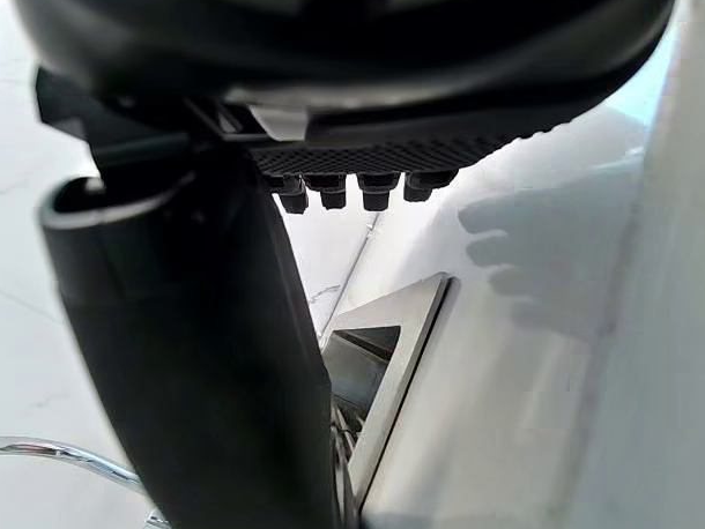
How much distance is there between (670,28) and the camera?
0.070 meters

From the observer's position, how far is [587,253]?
0.235ft

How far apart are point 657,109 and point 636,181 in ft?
0.050

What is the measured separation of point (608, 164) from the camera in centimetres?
7.8

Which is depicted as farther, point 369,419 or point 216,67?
point 369,419

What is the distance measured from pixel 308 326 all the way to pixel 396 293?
0.101 m

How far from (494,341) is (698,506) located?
49 mm

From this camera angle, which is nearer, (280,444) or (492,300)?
(280,444)

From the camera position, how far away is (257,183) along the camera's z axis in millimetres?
60

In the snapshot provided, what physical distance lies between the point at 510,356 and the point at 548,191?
0.159ft

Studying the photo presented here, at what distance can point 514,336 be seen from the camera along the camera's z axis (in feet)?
0.261

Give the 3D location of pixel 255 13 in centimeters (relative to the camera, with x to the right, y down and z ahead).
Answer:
(-1.1, -2.9, 4.1)

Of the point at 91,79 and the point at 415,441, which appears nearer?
the point at 91,79

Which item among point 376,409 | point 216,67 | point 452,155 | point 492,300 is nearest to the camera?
point 216,67

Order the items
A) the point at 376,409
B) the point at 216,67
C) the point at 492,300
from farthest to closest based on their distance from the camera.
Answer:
the point at 376,409 → the point at 492,300 → the point at 216,67

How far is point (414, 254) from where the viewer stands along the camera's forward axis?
196mm

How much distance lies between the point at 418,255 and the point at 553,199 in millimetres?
97

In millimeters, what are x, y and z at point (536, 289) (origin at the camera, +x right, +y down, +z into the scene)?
(43, 6, 81)

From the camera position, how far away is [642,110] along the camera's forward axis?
7.2cm

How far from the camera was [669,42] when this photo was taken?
7.3 cm

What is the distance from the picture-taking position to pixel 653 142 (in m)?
0.068

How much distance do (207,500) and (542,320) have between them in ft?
0.238

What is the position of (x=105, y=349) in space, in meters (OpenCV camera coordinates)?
(-0.034, 0.012, 0.048)
